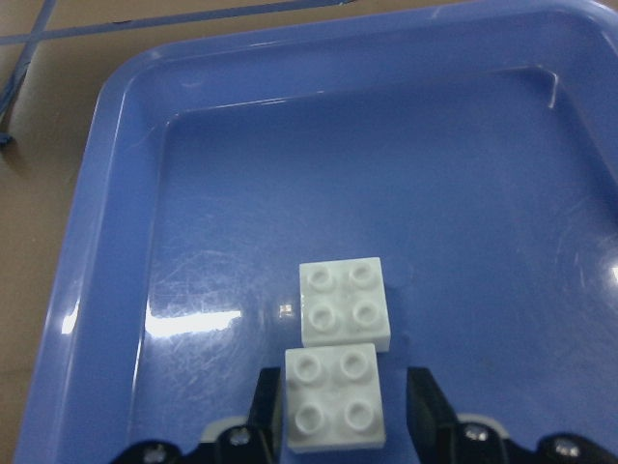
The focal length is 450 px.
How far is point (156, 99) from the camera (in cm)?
24.6
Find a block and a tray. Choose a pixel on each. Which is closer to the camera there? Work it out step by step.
Block: pixel (333, 393), depth: about 15.0 cm
Tray: pixel (438, 140), depth: about 22.9 cm
Depths: 15.0 < 22.9
Answer: block
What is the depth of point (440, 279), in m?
0.190
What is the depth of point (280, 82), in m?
0.249
